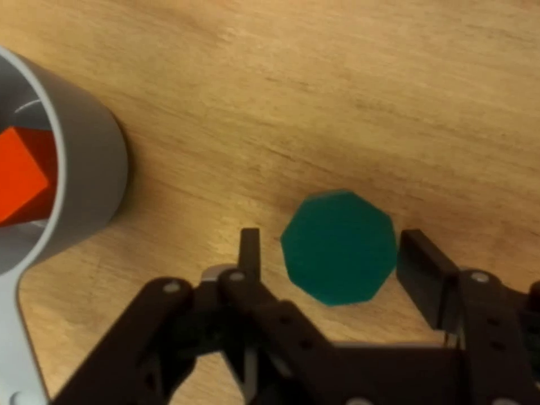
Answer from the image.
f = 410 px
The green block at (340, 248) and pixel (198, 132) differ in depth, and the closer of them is the green block at (340, 248).
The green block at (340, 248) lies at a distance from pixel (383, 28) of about 92 millimeters.
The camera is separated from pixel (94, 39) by 185 millimeters.
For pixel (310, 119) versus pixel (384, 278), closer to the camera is pixel (384, 278).
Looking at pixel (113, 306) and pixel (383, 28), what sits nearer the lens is pixel (383, 28).
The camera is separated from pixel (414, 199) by 171 millimeters.
